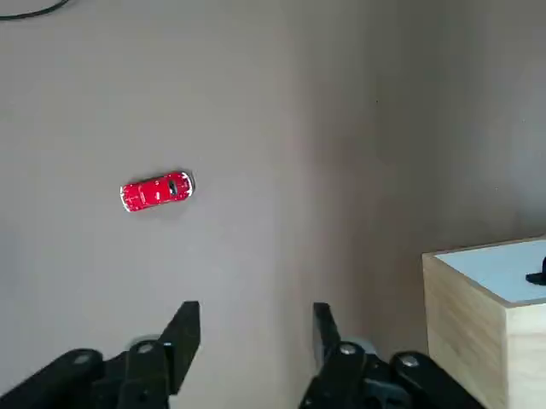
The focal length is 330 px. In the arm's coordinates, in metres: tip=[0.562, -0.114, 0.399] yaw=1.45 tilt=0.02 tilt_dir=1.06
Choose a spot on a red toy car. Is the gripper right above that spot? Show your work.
Red toy car: pixel (142, 195)
Going straight down, the gripper lands at: (269, 207)
Gap right in the picture ≈ -0.200 m
Gap up in the picture ≈ 0.025 m
Picture right, in the arm's axes = (cos(yaw), sin(yaw)) = (cos(1.45), sin(1.45)) = (0.121, 0.993)
Picture up, in the arm's axes = (-sin(yaw), cos(yaw)) = (-0.993, 0.121)
Move = gap right · picture right + gap up · picture up = -0.200 · (0.121, 0.993) + 0.025 · (-0.993, 0.121) = (-0.049, -0.196) m
New position = tip + move = (0.562, -0.114) + (-0.049, -0.196) = (0.513, -0.310) m
Length of the move = √((-0.049)² + (-0.196)²) = 0.202 m
Lined up (within 0.02 m)? 0.202 ≥ 0.02, so no
